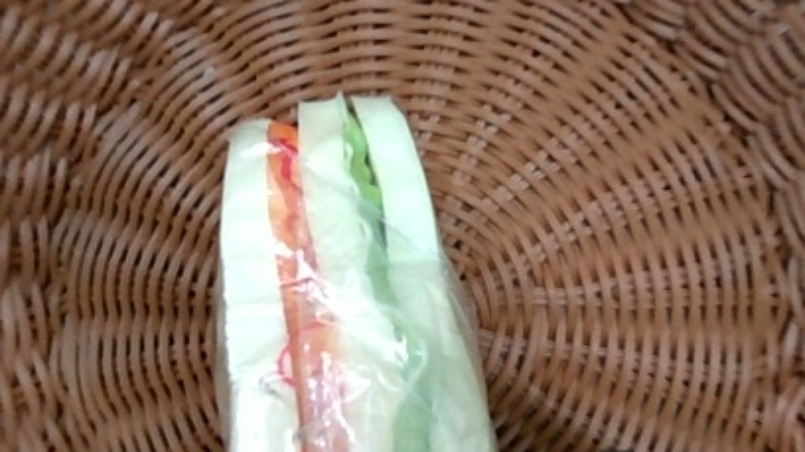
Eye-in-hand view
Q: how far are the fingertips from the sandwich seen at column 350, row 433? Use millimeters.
26mm
